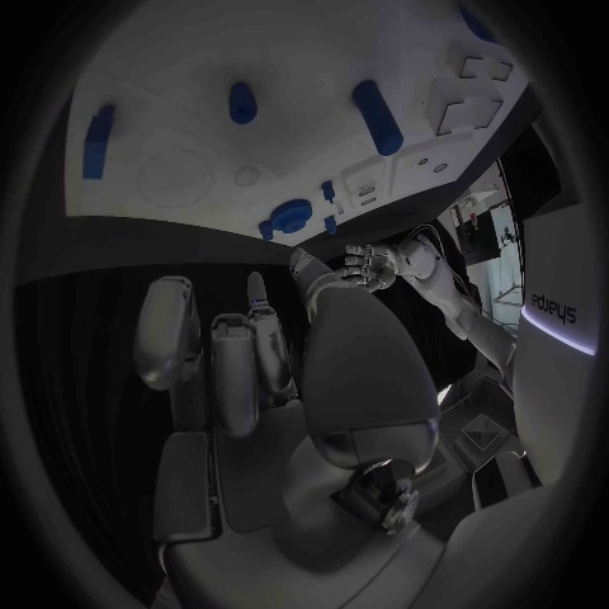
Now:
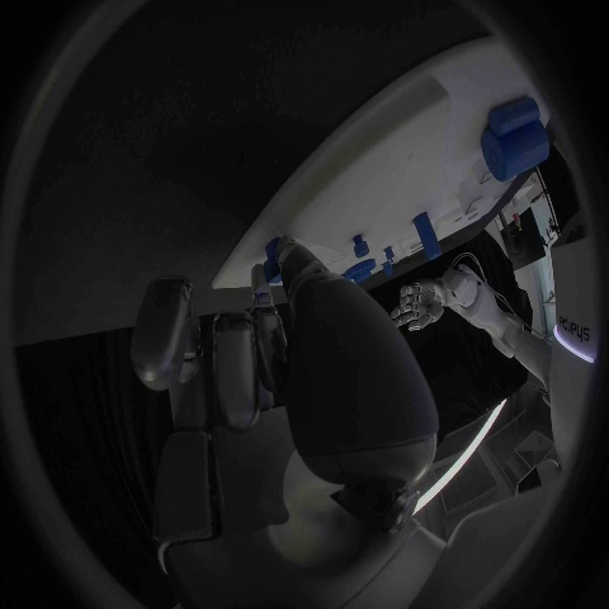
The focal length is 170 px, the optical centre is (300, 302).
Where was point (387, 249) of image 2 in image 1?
[326, 182]
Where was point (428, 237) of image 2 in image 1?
[376, 115]
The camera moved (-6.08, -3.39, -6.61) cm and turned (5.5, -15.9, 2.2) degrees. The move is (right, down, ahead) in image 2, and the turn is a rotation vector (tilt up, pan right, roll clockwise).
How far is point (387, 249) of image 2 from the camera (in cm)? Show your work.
In image 1: (326, 182)
Lens distortion: too large to triangulate
Estimated depth ~ 25.0 cm
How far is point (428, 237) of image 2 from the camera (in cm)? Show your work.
In image 1: (376, 115)
Lens distortion: too large to triangulate
Estimated depth ~ 13.0 cm
